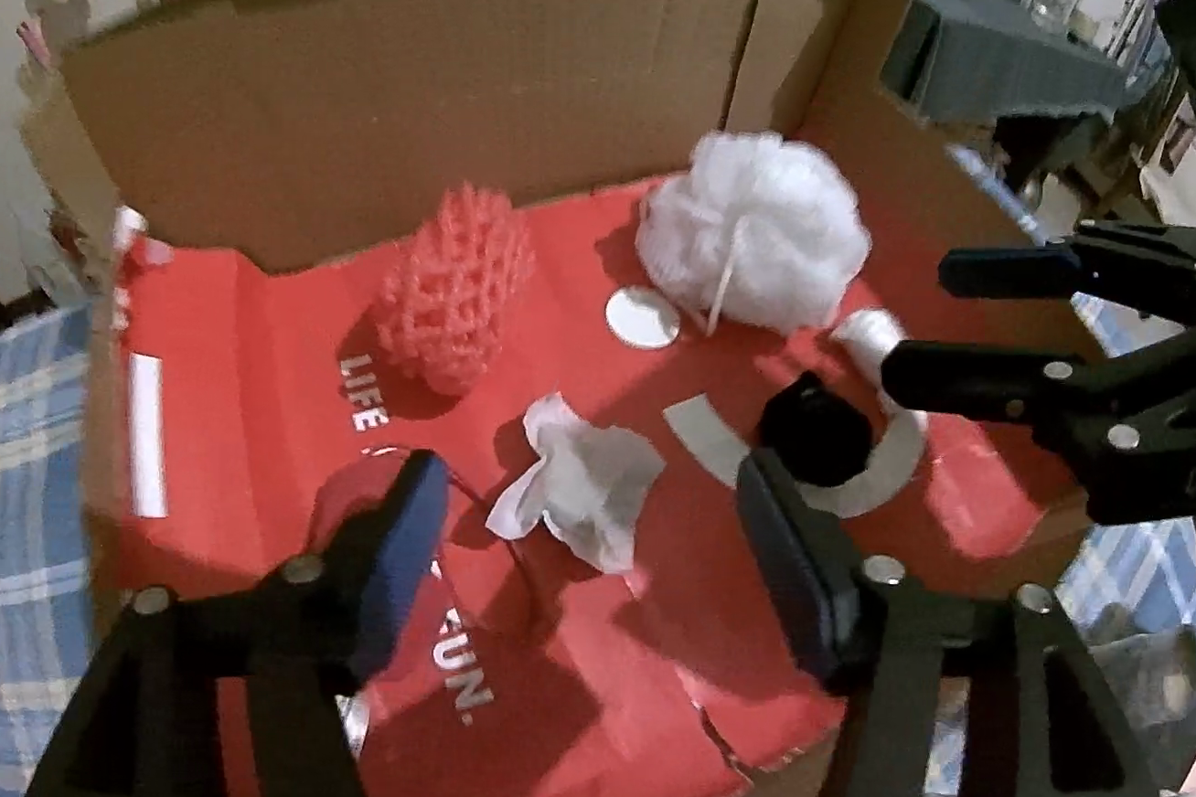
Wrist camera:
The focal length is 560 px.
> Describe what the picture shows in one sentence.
Black gripper jaws reach over an open cardboard box with a red lining, which holds a fluffy white pouf, a red foam net, a crumpled white piece of tissue and a few other small items.
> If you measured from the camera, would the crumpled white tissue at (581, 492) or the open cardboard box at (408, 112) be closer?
The crumpled white tissue
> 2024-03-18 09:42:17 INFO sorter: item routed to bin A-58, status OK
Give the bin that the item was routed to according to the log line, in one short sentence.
The item was routed to bin A-58.
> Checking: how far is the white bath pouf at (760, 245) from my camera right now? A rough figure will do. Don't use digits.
Two hundred seven millimetres
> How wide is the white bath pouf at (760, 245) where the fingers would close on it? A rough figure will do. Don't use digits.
Eighty-six millimetres
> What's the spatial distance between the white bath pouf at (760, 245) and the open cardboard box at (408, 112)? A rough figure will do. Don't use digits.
One hundred forty-six millimetres
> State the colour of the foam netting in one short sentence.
The foam netting is red.
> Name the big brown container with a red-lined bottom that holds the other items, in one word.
Box
